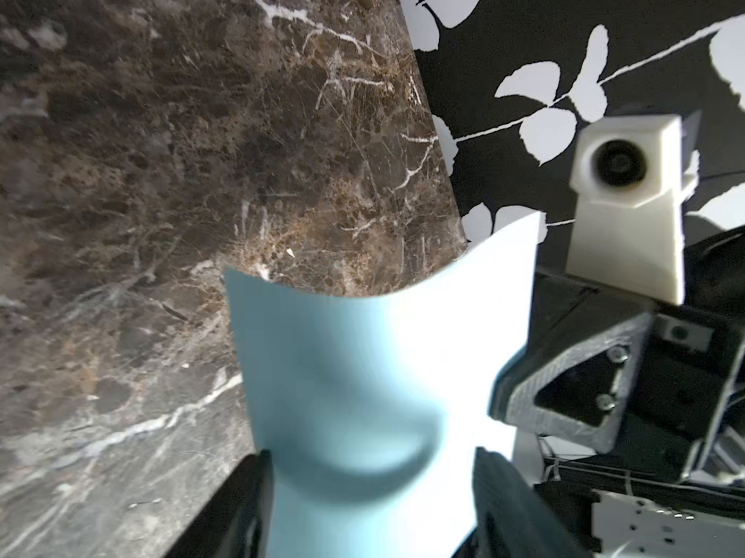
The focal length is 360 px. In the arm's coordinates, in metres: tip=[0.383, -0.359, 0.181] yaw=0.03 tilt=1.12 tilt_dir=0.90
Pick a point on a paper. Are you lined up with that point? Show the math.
Paper: at (387, 483)
Going straight down, the gripper lands at: (373, 467)
Offset right in the image: about 0.002 m
Offset up in the image: about -0.004 m
Image right, in the arm's axes = (cos(yaw), sin(yaw)) = (cos(0.03), sin(0.03)) = (1.000, 0.030)
Image up, in the arm's axes = (-sin(yaw), cos(yaw)) = (-0.030, 1.000)
Move = offset right * image right + offset up * image up = 0.002 * (1.000, 0.030) + (-0.004) * (-0.030, 1.000) = (0.002, -0.004) m
Target = tip + move = (0.383, -0.359) + (0.002, -0.004) = (0.385, -0.363) m
Distance to move = sqrt(0.002^2 + (-0.004)^2) = 0.004 m
Lined up (within 0.02 m)? 0.004 < 0.02, so yes
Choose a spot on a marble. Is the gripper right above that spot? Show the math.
Marble: at (139, 123)
Going straight down, the gripper lands at: (373, 467)
Offset right in the image: about -0.024 m
Offset up in the image: about 0.157 m
Image right, in the arm's axes = (cos(yaw), sin(yaw)) = (cos(0.03), sin(0.03)) = (1.000, 0.030)
Image up, in the arm's axes = (-sin(yaw), cos(yaw)) = (-0.030, 1.000)
Move = offset right * image right + offset up * image up = -0.024 * (1.000, 0.030) + 0.157 * (-0.030, 1.000) = (-0.029, 0.156) m
Target = tip + move = (0.383, -0.359) + (-0.029, 0.156) = (0.354, -0.203) m
Distance to move = sqrt((-0.029)^2 + 0.156^2) = 0.159 m
Lined up (within 0.02 m)? 0.159 >= 0.02, so no
